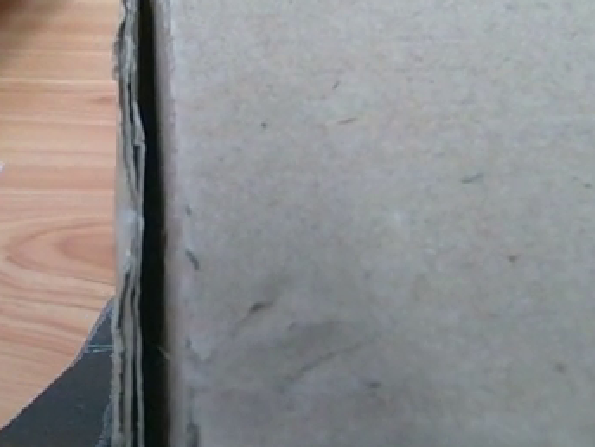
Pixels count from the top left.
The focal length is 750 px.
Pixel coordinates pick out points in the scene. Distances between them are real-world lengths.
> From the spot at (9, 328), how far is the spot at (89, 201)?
55mm
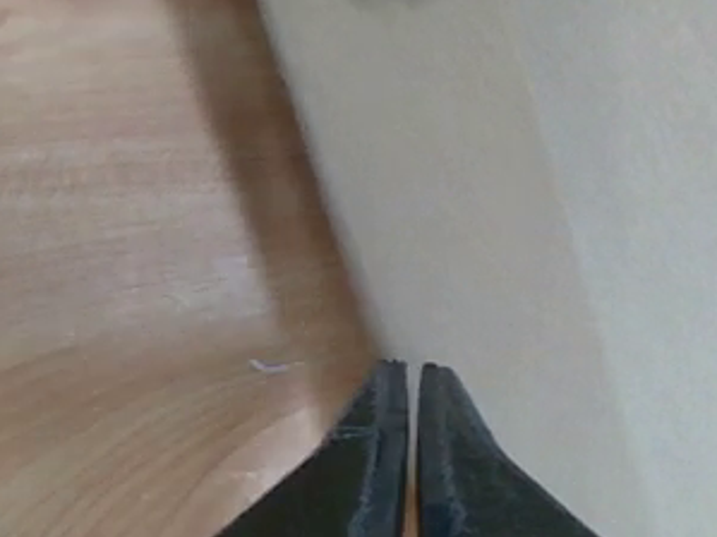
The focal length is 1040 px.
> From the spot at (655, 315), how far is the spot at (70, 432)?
116mm
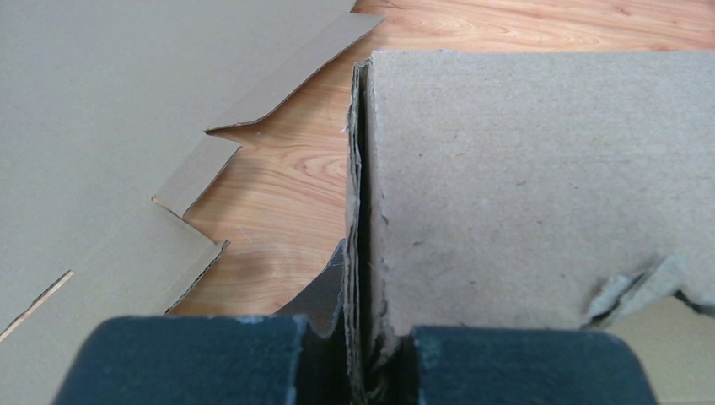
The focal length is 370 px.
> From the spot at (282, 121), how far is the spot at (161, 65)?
110mm
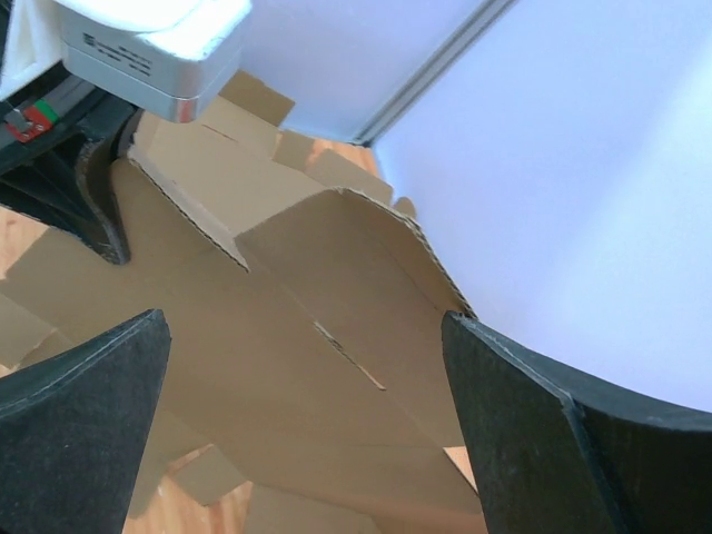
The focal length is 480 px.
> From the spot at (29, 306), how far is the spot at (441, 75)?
765mm
